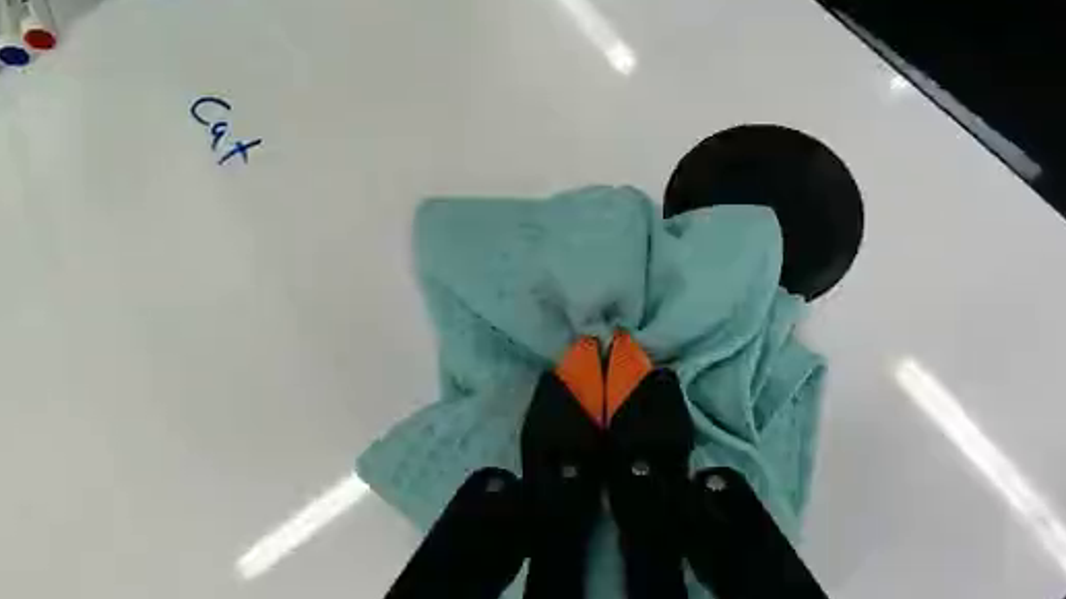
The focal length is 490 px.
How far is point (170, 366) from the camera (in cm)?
24.7
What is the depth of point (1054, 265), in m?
0.20
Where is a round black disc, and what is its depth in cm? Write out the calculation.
Pixel: (798, 199)
Edge pixels: (693, 149), (859, 250)
Size in the image = sqrt((859 - 693)**2 + (250 - 149)**2) = 194 px
Actual size ~ 8.7 cm
Depth = focal length * actual size / size in the image = 490 * 8.7 / 194 = 22.0 cm
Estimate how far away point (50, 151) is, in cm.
29.1
